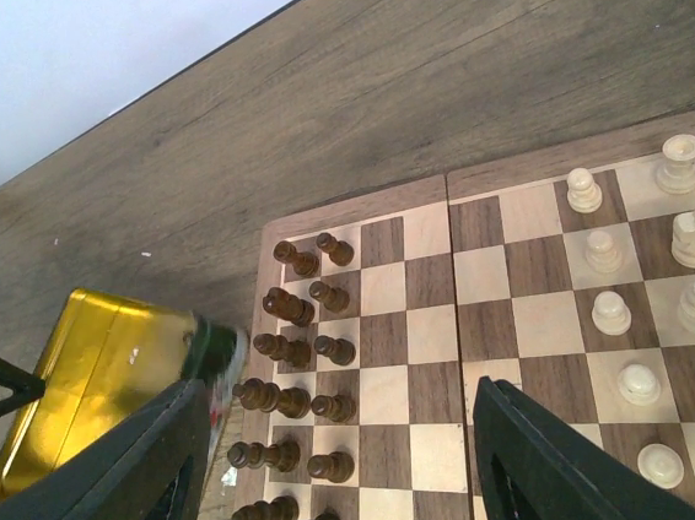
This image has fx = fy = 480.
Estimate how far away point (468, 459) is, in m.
0.228
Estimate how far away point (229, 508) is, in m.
0.313
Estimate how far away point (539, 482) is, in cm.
6.6
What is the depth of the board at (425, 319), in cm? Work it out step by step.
Actual span ≈ 23.7 cm
Edge pixels: (254, 319), (671, 319)
Span in pixels = 671 − 254 = 417 px
Depth = focal length × actual span ÷ span in pixels = 480 × 23.7 ÷ 417 = 27.3 cm
